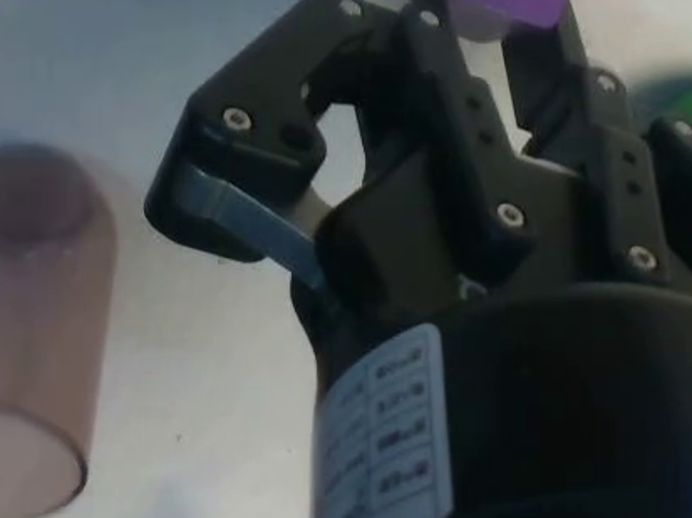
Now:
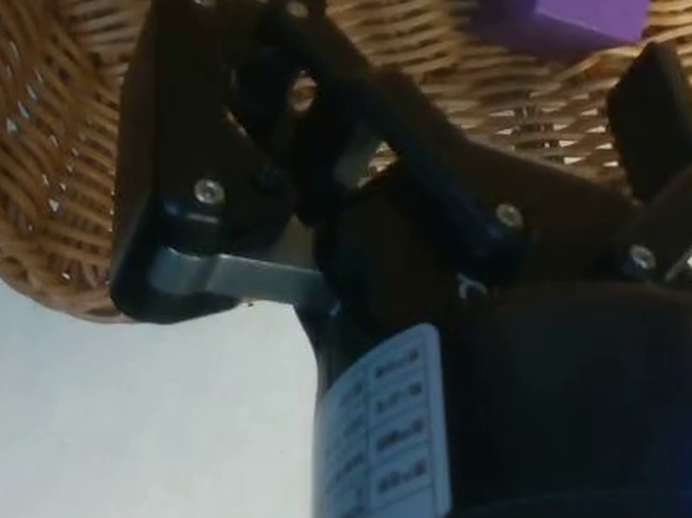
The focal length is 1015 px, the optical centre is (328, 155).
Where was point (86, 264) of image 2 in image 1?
out of view
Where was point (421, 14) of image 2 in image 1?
out of view
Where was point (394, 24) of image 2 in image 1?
out of view
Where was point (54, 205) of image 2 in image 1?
out of view
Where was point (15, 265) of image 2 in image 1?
out of view
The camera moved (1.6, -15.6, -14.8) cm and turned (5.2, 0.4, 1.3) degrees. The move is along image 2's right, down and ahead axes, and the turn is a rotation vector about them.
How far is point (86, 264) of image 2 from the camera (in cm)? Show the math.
Same point in image 1: out of view, so can't triangulate
Estimated depth: about 27.6 cm
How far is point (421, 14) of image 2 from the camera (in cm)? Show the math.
Same point in image 1: out of view, so can't triangulate
Estimated depth: about 27.6 cm
